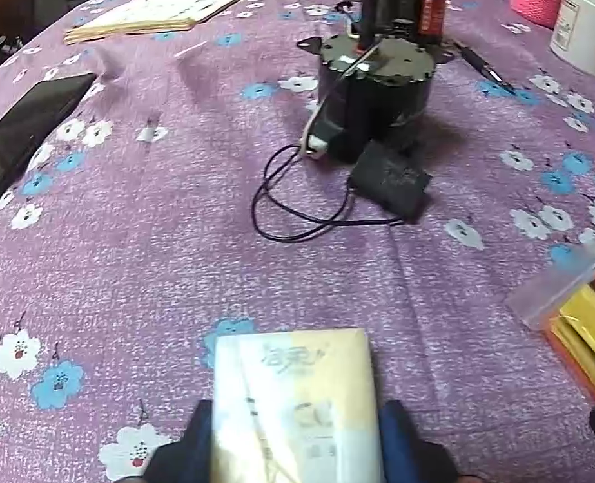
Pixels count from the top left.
pixel of the purple flowered tablecloth: (147, 273)
